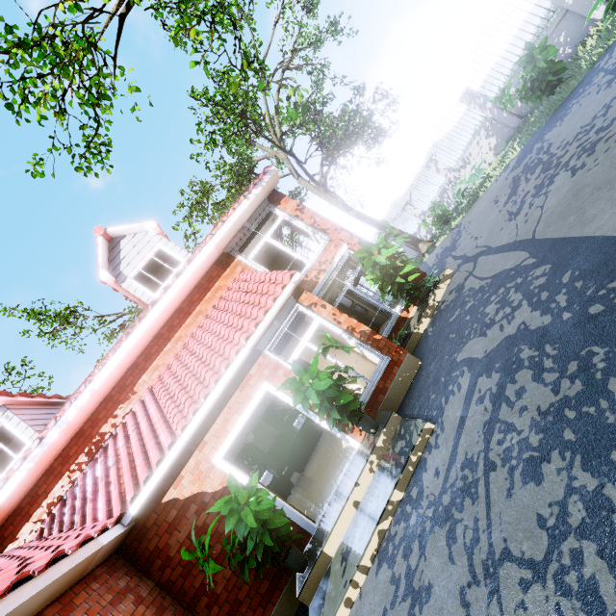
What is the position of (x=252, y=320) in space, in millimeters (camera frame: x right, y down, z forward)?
(-1171, 275, 6516)

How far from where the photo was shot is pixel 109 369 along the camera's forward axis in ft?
25.2

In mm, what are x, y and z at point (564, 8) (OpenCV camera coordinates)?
(7007, -8191, 8414)

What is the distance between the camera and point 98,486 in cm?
661

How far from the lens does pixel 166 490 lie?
564cm

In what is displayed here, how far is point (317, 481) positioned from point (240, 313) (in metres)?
4.71

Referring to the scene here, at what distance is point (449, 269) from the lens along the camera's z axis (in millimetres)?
8469

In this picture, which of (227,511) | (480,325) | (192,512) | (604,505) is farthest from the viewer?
(192,512)

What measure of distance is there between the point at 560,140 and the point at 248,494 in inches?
346

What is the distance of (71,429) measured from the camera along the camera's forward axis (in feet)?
24.8

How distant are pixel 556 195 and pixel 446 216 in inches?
377

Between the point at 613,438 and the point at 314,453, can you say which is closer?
the point at 613,438

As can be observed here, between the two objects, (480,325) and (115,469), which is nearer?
(480,325)

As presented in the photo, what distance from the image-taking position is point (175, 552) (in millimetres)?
5348

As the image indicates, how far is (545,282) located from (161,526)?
279 inches

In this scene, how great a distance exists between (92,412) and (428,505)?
8.28 meters

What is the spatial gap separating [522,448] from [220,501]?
383 cm

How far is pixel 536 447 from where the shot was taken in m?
2.41

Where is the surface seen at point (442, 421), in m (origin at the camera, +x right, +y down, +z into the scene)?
(1.81, 1.52, 4.15)

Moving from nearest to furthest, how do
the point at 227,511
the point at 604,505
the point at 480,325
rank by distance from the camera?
the point at 604,505 < the point at 227,511 < the point at 480,325

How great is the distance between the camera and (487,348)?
4109 millimetres

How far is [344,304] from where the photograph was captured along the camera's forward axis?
15.1 meters

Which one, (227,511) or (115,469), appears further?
(115,469)
